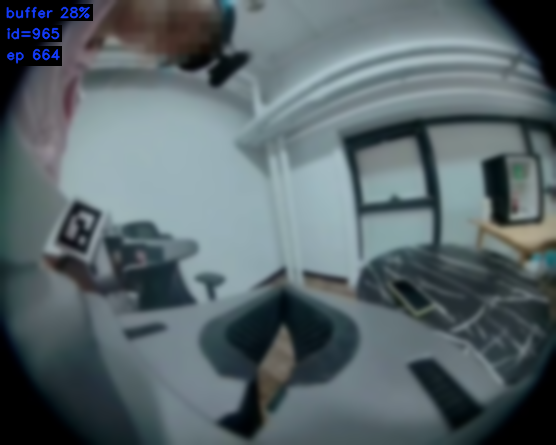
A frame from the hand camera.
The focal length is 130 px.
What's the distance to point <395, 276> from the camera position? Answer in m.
It's roughly 0.401 meters from the lens.

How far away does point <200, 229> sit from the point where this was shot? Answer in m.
Its depth is about 1.194 meters.

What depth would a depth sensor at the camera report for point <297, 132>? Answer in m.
Depth: 1.472 meters.

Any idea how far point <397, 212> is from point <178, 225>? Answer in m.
They're about 2.273 meters apart.

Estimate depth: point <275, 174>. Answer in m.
Its depth is about 1.571 meters.

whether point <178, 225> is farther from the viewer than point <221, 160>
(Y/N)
N

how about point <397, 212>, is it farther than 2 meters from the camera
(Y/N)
N

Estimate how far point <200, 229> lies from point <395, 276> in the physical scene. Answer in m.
Estimated: 1.502 meters.

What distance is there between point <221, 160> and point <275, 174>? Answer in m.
Roughly 0.678 meters in a straight line.

